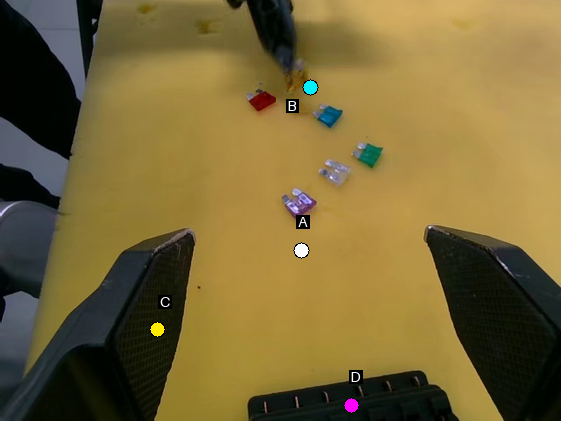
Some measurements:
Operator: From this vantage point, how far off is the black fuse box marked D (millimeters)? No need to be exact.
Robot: 153 mm
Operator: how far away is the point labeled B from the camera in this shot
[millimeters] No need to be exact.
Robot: 282 mm
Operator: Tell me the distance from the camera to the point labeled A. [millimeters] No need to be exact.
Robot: 214 mm
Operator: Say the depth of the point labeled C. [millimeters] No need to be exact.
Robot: 75 mm
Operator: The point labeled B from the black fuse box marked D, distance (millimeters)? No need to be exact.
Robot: 227 mm
